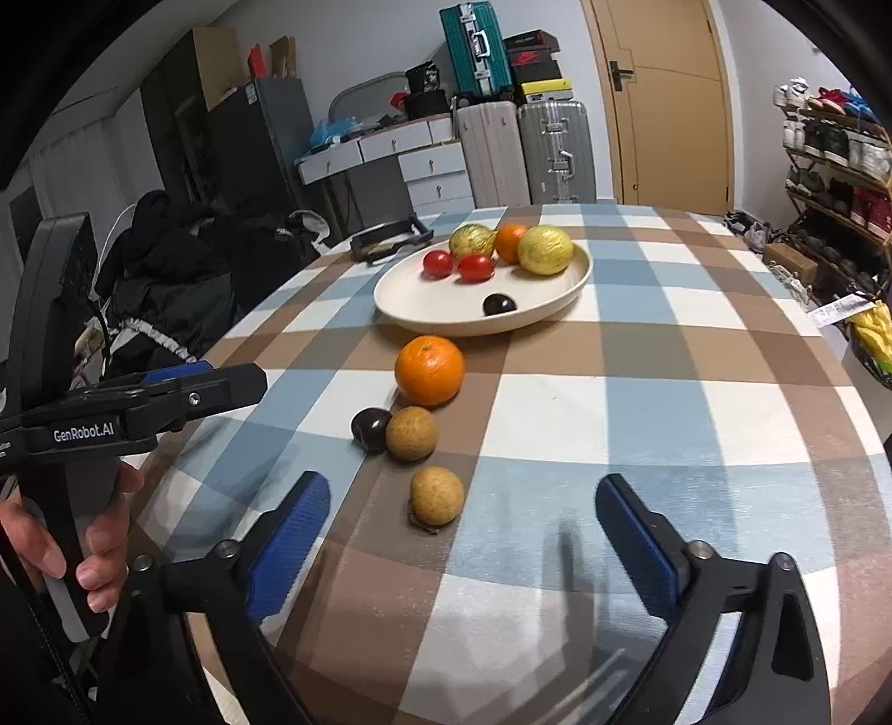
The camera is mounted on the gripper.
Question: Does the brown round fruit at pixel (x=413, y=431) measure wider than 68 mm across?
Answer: Nope.

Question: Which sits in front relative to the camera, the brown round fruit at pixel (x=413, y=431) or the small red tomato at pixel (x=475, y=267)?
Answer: The brown round fruit.

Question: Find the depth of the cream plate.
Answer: 326 mm.

